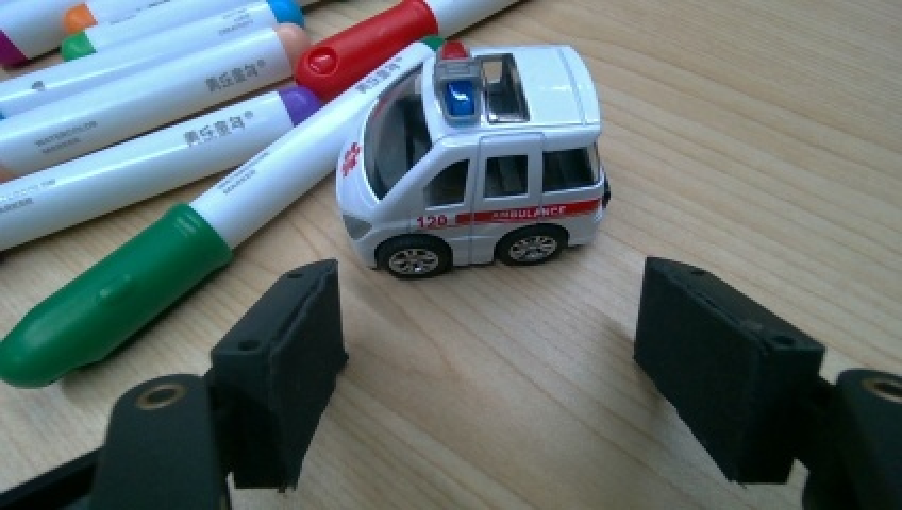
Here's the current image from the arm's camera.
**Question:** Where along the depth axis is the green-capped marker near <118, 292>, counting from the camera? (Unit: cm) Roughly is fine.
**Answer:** about 10cm

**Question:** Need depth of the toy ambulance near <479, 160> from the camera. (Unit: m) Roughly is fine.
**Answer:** about 0.09m

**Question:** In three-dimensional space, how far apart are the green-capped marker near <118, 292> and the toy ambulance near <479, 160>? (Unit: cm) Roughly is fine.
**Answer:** about 8cm

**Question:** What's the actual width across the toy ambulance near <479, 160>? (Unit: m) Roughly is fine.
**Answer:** about 0.06m

